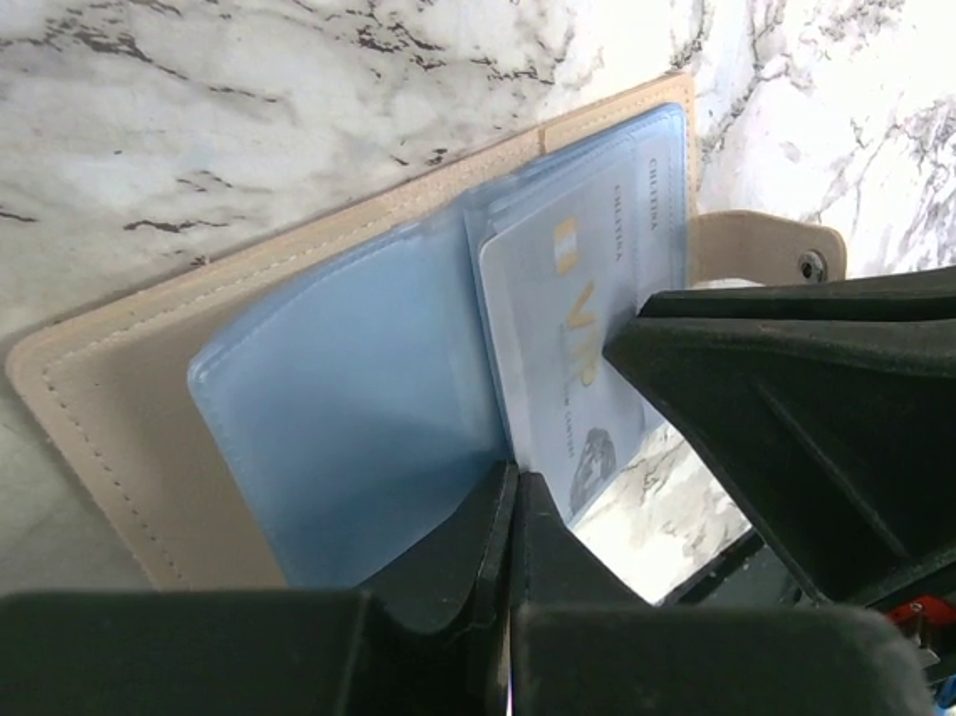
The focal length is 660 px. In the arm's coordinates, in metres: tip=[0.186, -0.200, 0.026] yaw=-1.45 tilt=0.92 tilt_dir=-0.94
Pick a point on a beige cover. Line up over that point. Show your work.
Beige cover: at (103, 376)
Spot straight below the gripper: (467, 464)
Gap right in the picture ≈ -0.067 m
Gap up in the picture ≈ 0.047 m
Picture right, in the arm's axes = (cos(yaw), sin(yaw)) = (cos(-1.45), sin(-1.45)) = (0.121, -0.993)
Picture up, in the arm's axes = (-sin(yaw), cos(yaw)) = (0.993, 0.121)
Move = gap right × picture right + gap up × picture up = -0.067 × (0.121, -0.993) + 0.047 × (0.993, 0.121) = (0.039, 0.072) m
New position = tip + move = (0.186, -0.200) + (0.039, 0.072) = (0.225, -0.128) m
Distance to move = √(0.039² + 0.072²) = 0.082 m
Lined up before moving (within 0.02 m)? 0.082 ≥ 0.02, so no
